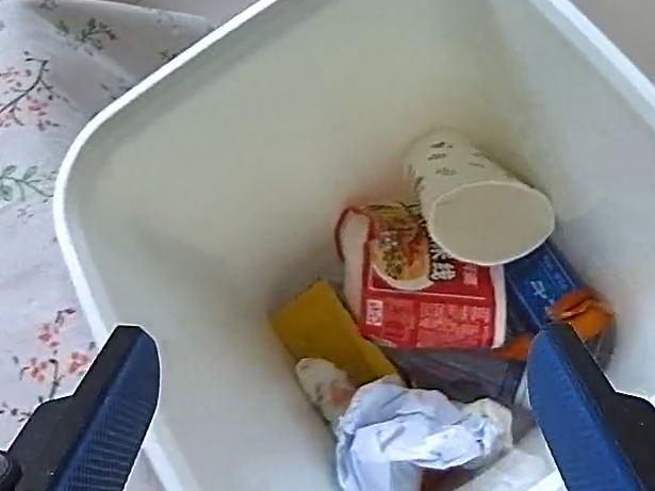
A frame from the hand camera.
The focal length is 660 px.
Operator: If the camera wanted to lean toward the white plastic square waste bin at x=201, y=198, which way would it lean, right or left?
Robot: Left.
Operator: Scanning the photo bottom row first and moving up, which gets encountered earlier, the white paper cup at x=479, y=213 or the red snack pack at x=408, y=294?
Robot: The red snack pack.
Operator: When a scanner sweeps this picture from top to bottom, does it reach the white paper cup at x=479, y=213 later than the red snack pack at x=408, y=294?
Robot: No.
